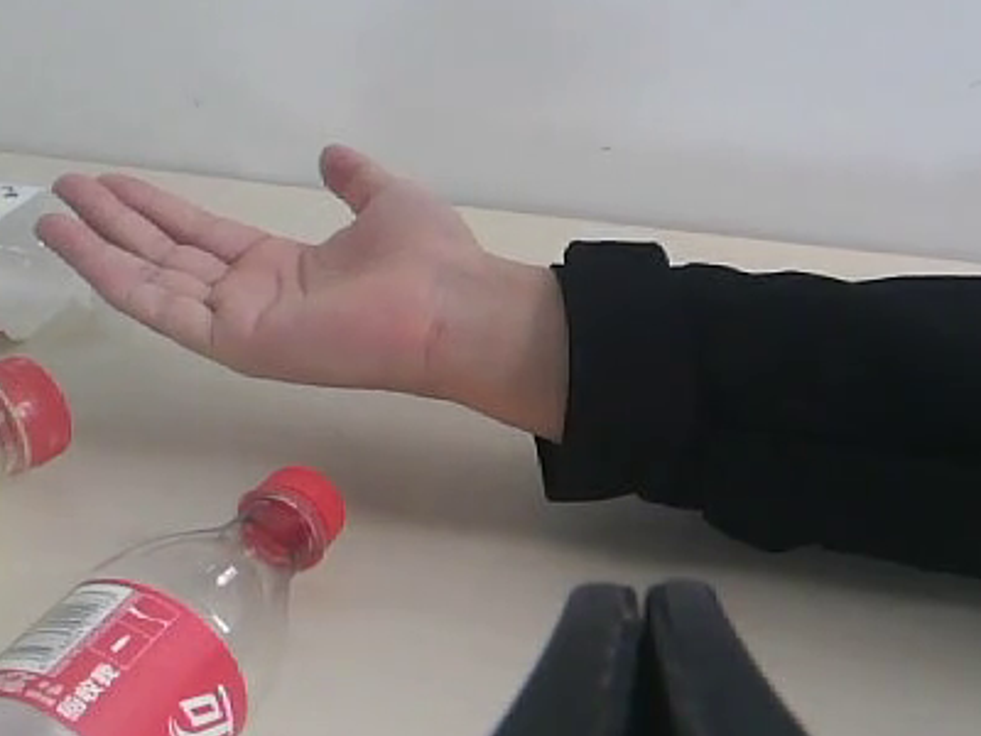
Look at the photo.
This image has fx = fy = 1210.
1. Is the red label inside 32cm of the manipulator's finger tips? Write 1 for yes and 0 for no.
1
